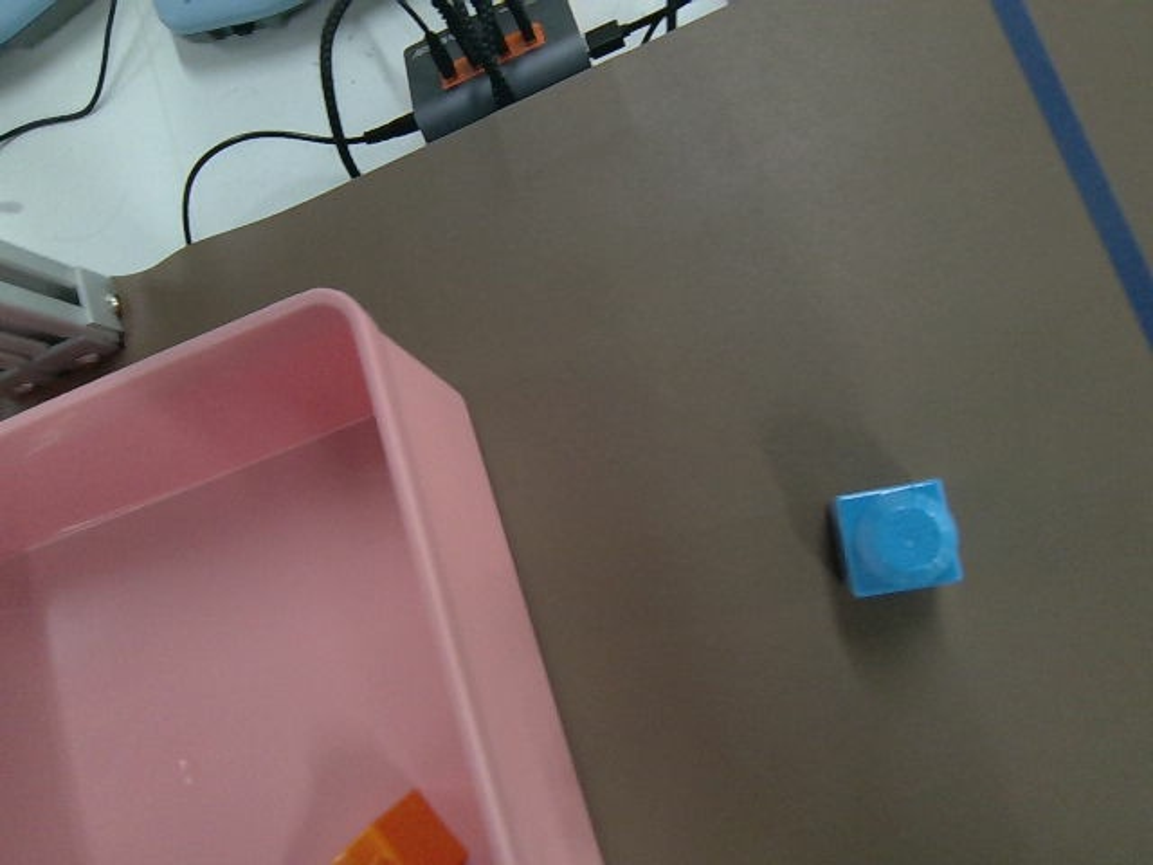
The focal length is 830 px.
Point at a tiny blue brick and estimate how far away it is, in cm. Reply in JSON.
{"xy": [896, 541], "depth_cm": 23.5}
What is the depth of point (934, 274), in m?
0.29
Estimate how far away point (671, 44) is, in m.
0.33
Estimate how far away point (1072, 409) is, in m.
0.28
